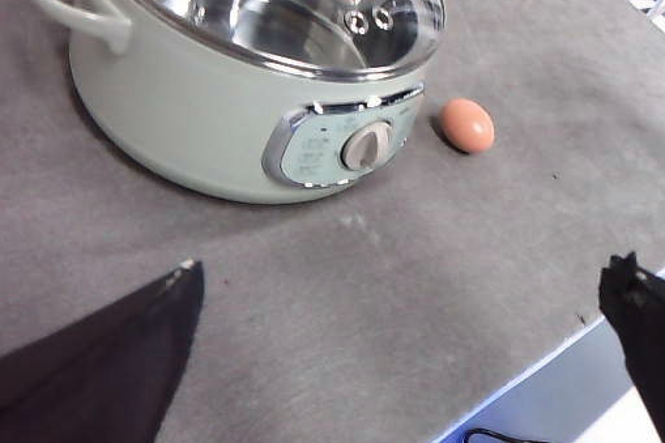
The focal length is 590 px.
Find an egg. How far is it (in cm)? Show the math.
Location: (467, 124)
Endpoints: (445, 104), (489, 147)
Apparent span = √((489 - 445)² + (147 - 104)²) = 62 px
Physical span ≈ 5.8 cm
Distance = focal length · physical span / apparent span = 590 · 5.8 / 62 = 55.2 cm
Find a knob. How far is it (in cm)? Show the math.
Location: (365, 150)
Endpoints: (342, 160), (391, 136)
Apparent span = √((391 - 342)² + (160 - 136)²) = 55 px
Physical span ≈ 3.8 cm
Distance = focal length · physical span / apparent span = 590 · 3.8 / 55 = 40.8 cm
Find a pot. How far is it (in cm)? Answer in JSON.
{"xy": [246, 79], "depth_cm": 32.5}
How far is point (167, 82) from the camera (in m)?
0.338
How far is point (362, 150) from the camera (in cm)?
39.2
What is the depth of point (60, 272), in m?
0.340
